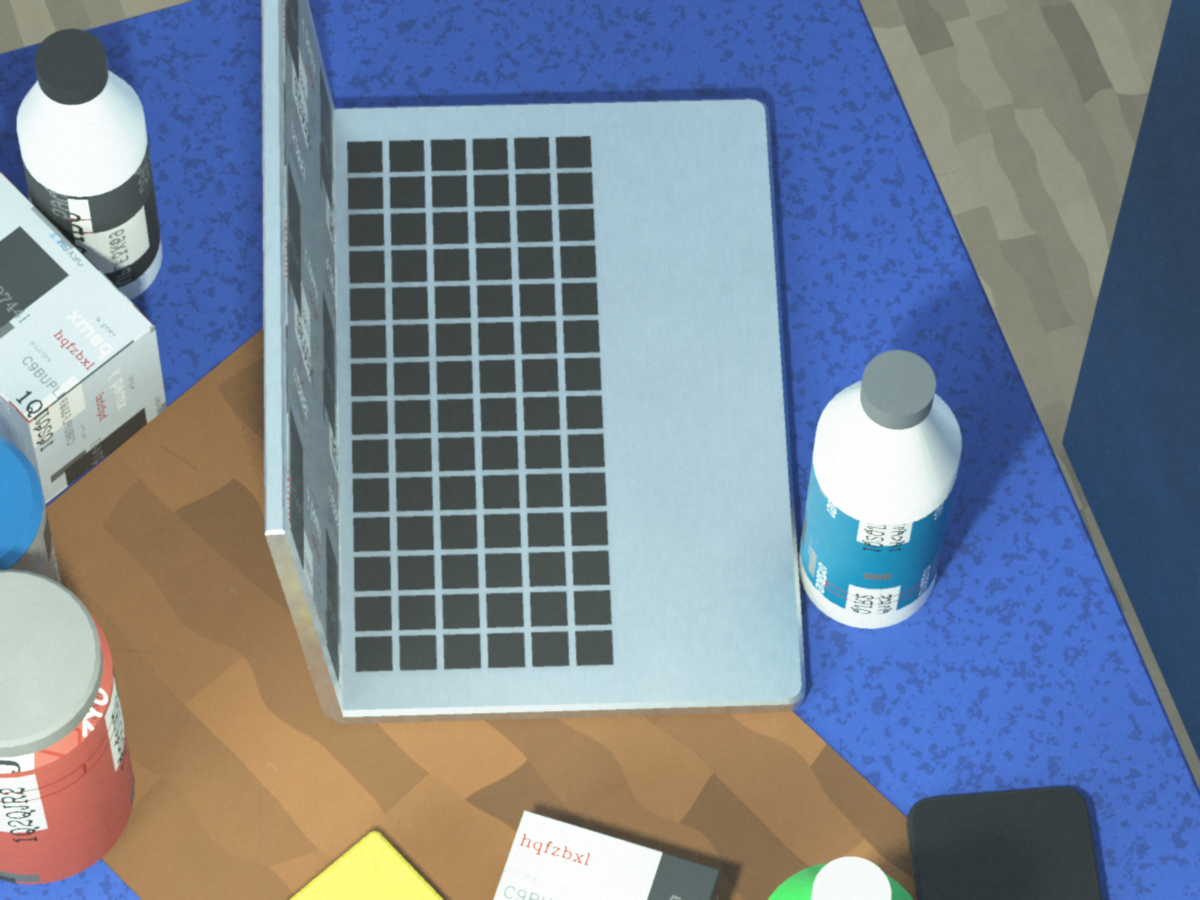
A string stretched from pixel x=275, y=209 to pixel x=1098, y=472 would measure 4 feet.
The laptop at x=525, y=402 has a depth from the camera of 7 feet.
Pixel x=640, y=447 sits 7 feet from the camera.
